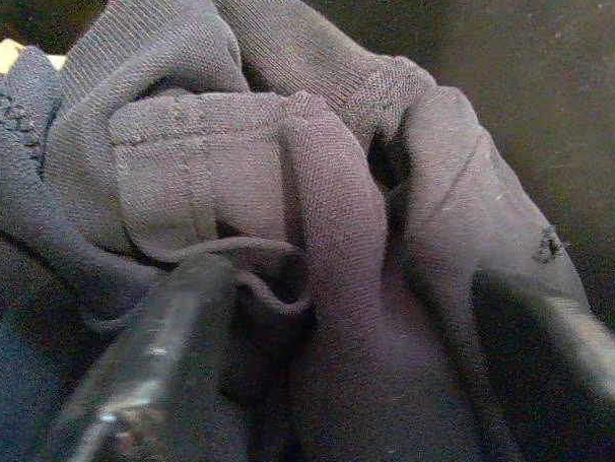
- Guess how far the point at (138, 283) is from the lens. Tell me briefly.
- It's roughly 3.6 inches from the lens.
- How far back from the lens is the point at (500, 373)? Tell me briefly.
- Its depth is about 3.4 inches.
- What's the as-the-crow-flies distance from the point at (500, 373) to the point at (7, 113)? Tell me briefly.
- It comes to 4.7 inches.
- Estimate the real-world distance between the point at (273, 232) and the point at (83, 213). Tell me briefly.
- They're about 1.7 inches apart.
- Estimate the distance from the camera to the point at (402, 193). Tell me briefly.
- The camera is 4.0 inches from the point at (402, 193).
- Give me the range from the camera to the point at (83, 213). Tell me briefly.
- Its depth is about 3.6 inches.
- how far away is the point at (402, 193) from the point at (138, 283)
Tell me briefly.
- ~2.6 inches
